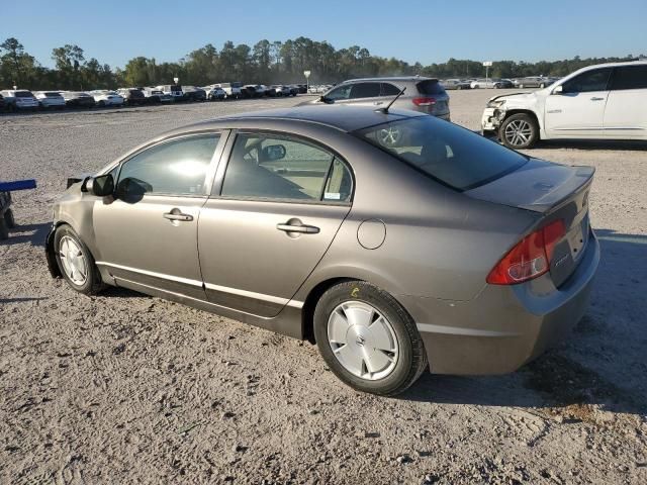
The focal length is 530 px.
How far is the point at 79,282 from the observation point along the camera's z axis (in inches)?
188

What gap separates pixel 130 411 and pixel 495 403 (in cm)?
205

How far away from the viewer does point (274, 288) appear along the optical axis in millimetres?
3289

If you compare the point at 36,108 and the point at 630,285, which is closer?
the point at 630,285

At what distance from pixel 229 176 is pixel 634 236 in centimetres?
417

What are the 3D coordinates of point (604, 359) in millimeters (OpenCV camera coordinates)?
(1701, 708, 3236)

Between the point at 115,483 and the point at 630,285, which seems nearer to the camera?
the point at 115,483

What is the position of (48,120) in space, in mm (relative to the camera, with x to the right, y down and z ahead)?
(-16207, -7167, 31406)

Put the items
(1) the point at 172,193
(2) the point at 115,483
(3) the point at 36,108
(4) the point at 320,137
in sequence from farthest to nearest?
(3) the point at 36,108 → (1) the point at 172,193 → (4) the point at 320,137 → (2) the point at 115,483

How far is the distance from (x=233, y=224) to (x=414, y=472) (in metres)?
1.80

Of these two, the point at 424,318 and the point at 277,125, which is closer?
the point at 424,318

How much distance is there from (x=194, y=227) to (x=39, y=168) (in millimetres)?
10233

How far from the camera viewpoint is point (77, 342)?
12.8ft

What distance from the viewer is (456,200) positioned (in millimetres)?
2740

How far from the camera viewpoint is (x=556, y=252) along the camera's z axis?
2705 millimetres

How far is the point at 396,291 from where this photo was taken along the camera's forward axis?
9.04 ft

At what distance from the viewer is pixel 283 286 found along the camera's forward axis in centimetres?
323

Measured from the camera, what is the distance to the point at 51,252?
499 cm

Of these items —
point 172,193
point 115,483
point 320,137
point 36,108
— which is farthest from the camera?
point 36,108

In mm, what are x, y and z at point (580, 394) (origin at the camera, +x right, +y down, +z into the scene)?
(1412, 835, 2930)

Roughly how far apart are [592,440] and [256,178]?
238cm

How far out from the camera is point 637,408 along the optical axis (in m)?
2.79

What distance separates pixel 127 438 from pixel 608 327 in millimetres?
3083
